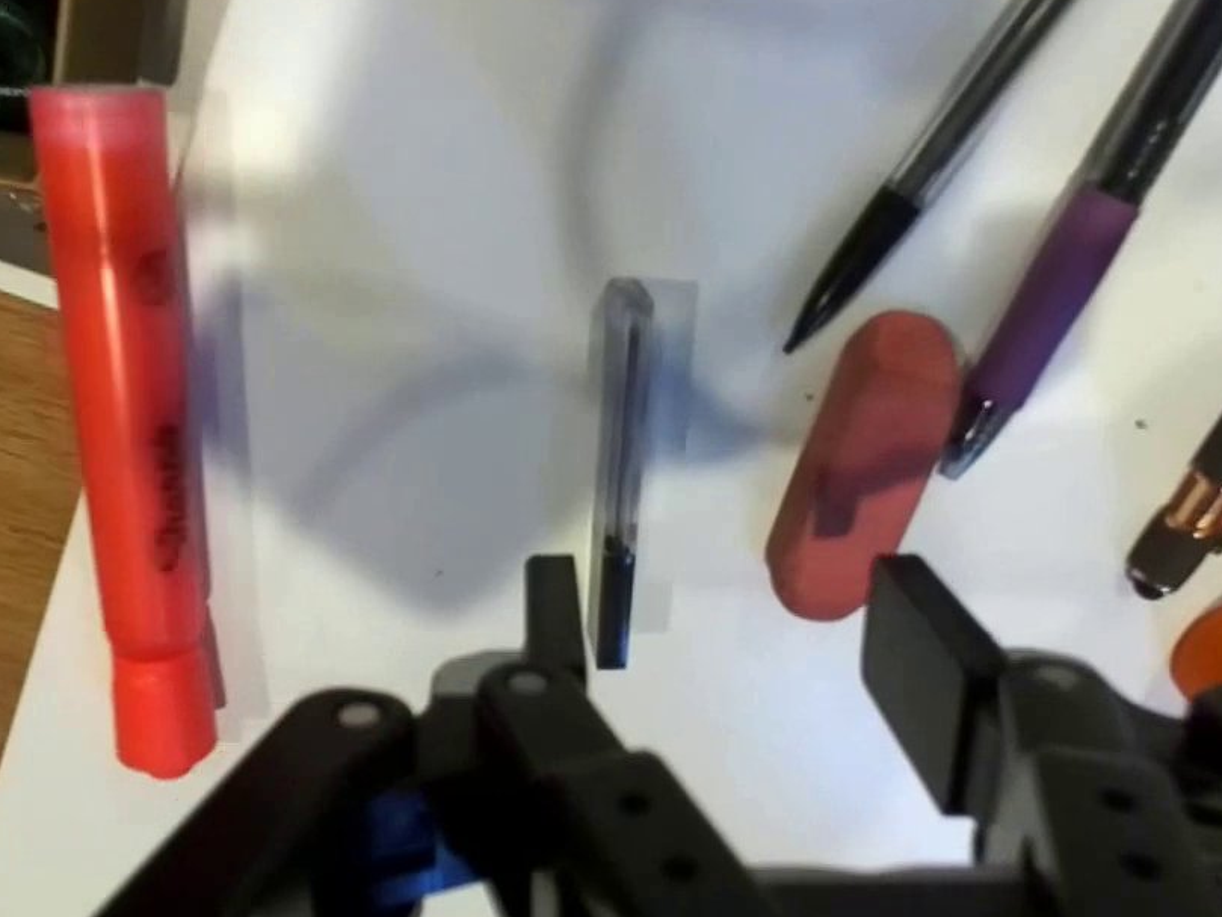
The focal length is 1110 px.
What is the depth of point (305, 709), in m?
0.12
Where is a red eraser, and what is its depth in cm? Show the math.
Pixel: (875, 443)
Edges: (805, 617), (926, 315)
Size in pixels = √((926 - 805)² + (617 - 315)²) = 325 px
Physical size ≈ 6.0 cm
Distance = focal length · physical size / size in pixels = 1110 · 6.0 / 325 = 20.5 cm
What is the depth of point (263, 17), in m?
0.17
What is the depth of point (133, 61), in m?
0.42
